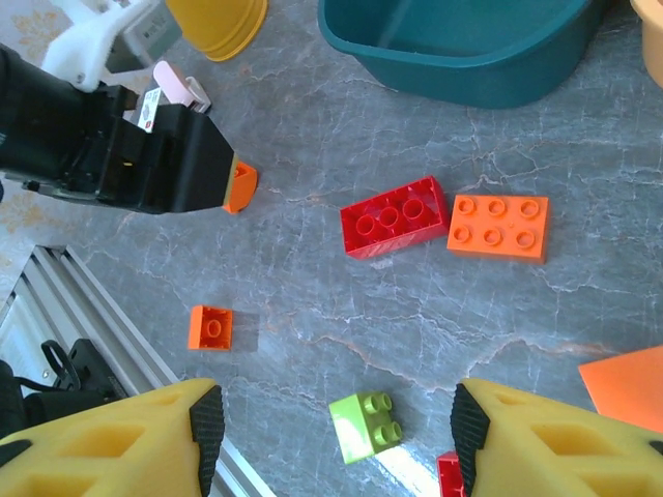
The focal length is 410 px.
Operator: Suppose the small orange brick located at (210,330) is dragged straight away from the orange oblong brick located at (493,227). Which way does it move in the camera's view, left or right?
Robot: left
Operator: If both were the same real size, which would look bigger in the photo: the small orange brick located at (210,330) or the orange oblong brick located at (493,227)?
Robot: the orange oblong brick
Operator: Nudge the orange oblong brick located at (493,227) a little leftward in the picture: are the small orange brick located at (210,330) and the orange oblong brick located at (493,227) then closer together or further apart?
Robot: closer together
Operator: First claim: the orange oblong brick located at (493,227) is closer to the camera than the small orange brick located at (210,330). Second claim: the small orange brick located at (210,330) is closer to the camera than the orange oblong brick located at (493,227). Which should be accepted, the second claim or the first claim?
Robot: the first claim
